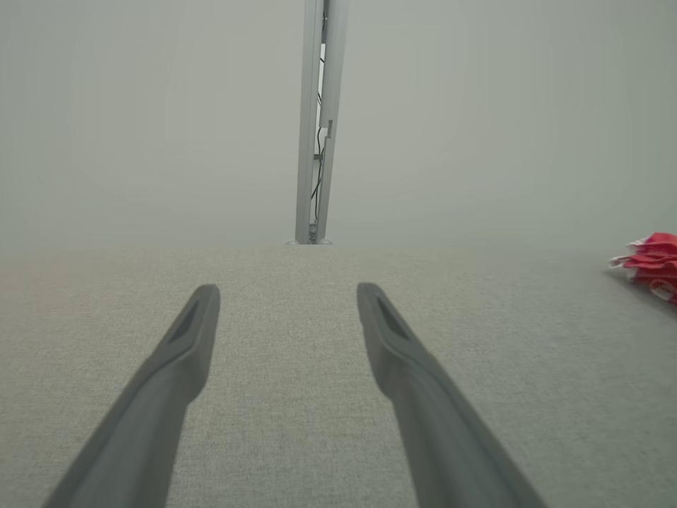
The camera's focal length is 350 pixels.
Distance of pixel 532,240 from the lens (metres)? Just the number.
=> 0.903
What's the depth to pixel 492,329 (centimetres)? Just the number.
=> 32.1
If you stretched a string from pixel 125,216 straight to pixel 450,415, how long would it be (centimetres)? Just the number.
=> 79.9
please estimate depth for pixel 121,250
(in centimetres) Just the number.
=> 41.4
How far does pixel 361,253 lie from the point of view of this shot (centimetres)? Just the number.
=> 46.0
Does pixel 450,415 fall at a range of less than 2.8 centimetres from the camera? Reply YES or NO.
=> NO
